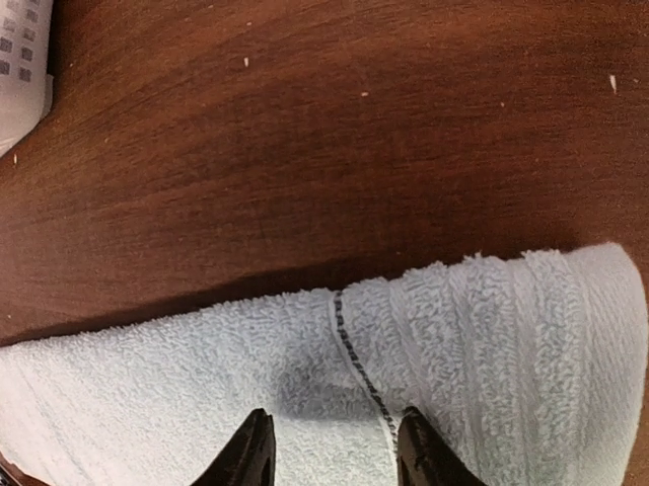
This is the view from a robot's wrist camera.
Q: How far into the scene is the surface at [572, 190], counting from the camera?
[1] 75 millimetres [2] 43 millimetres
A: 1
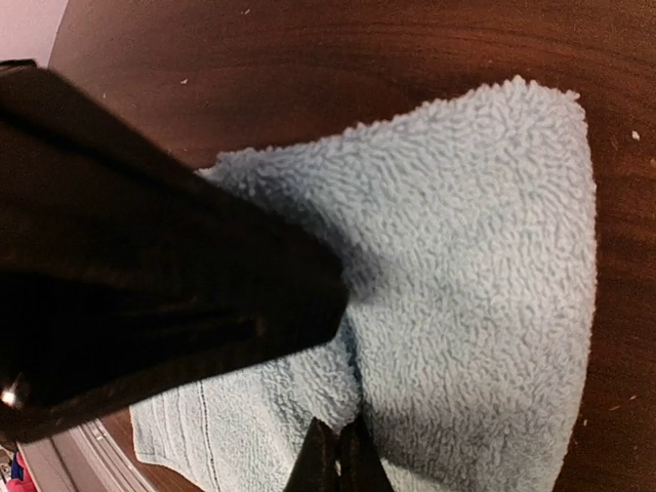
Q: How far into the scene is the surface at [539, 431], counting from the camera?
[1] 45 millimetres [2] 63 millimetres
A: 2
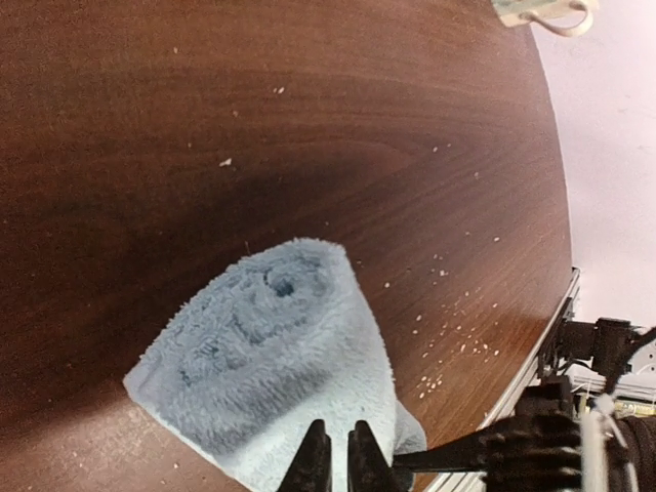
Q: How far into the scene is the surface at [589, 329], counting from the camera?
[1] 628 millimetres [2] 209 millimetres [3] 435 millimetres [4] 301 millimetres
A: 3
